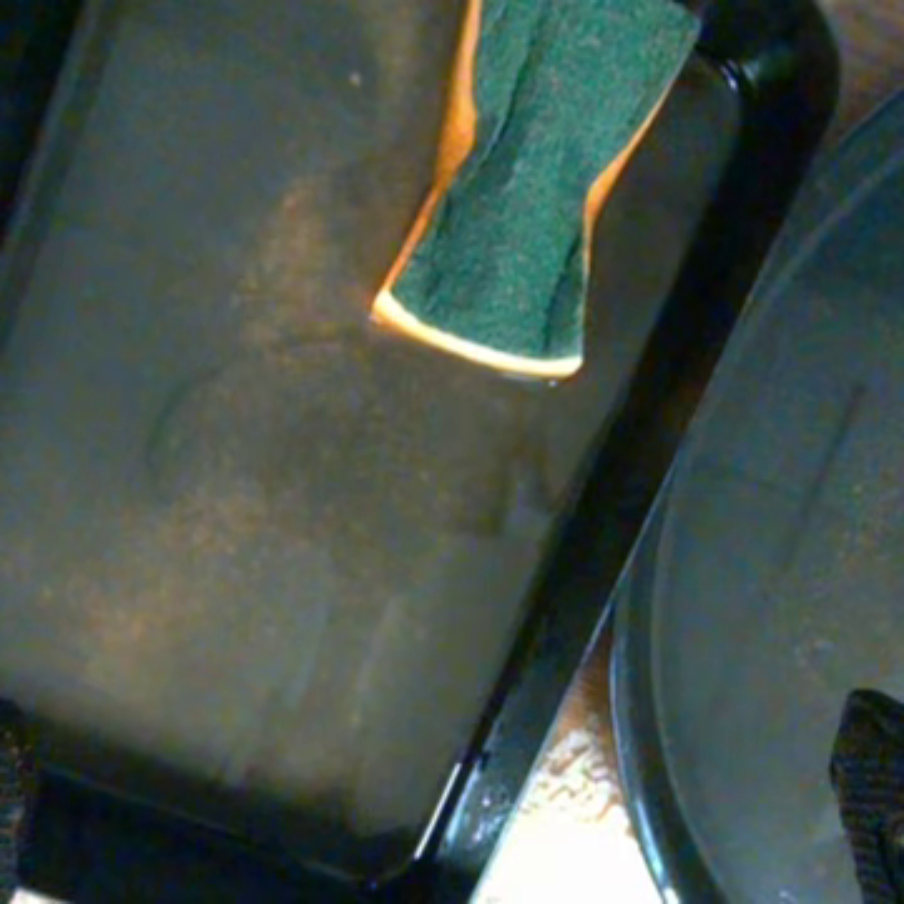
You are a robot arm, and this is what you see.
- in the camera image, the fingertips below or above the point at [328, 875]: above
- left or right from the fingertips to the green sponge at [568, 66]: right
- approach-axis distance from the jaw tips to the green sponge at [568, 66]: 142 millimeters
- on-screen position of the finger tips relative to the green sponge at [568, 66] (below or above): below
